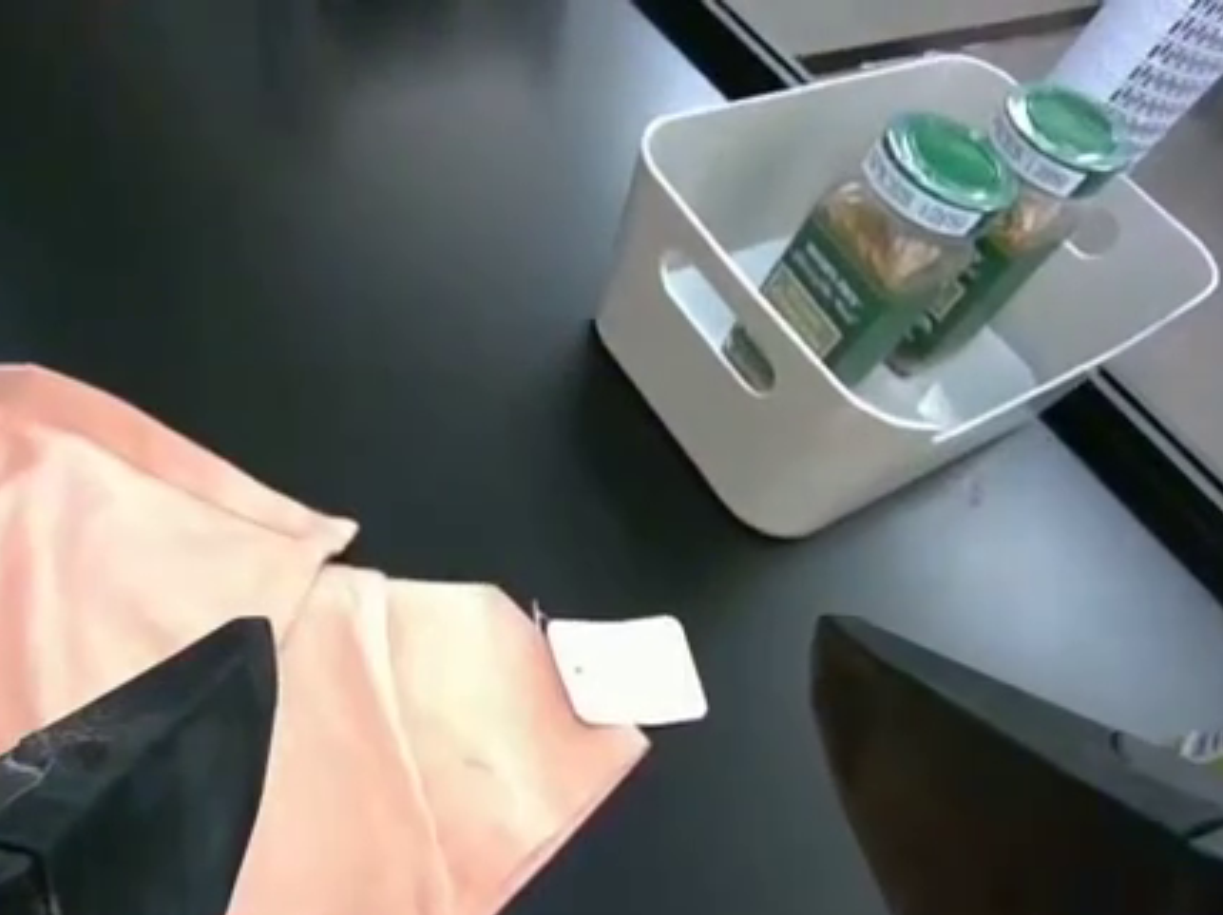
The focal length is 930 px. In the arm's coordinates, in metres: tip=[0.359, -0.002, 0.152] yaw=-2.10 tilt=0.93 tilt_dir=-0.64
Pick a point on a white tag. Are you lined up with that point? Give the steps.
White tag: pixel (625, 671)
Where the gripper would land if it went straight down: (425, 883)
Gap right in the image ≈ 0.062 m
Gap up in the image ≈ 0.068 m
Image right, in the arm's axes = (cos(yaw), sin(yaw)) = (cos(-2.10), sin(-2.10)) = (-0.505, -0.863)
Image up, in the arm's axes = (-sin(yaw), cos(yaw)) = (0.863, -0.505)
Move = gap right × image right + gap up × image up = 0.062 × (-0.505, -0.863) + 0.068 × (0.863, -0.505) = (0.027, -0.088) m
Goal = tip + move = (0.359, -0.002) + (0.027, -0.088) = (0.386, -0.090) m
Distance to move = √(0.027² + (-0.088)²) = 0.092 m
Lined up (within 0.02 m)? 0.092 ≥ 0.02, so no
